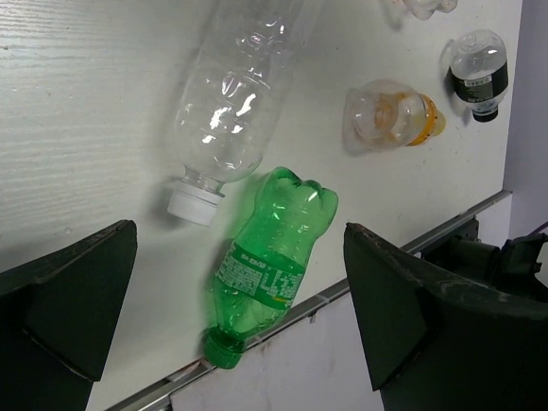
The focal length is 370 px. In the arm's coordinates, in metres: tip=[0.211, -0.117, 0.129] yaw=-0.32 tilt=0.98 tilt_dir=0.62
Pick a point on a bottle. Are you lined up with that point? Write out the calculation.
Bottle: pixel (257, 279)
Going straight down, the gripper lands at: (123, 193)
Error right in the image ≈ 0.075 m
Error up in the image ≈ -0.064 m
Image right, in the arm's axes = (cos(yaw), sin(yaw)) = (cos(-0.32), sin(-0.32)) = (0.949, -0.315)
Image up, in the arm's axes = (-sin(yaw), cos(yaw)) = (0.315, 0.949)
Move = error right × image right + error up × image up = 0.075 × (0.949, -0.315) + (-0.064) × (0.315, 0.949) = (0.051, -0.084) m
Goal = tip + move = (0.211, -0.117) + (0.051, -0.084) = (0.262, -0.201) m
Distance to move = √(0.051² + (-0.084)²) = 0.098 m
Lined up (within 0.02 m)? 0.098 ≥ 0.02, so no
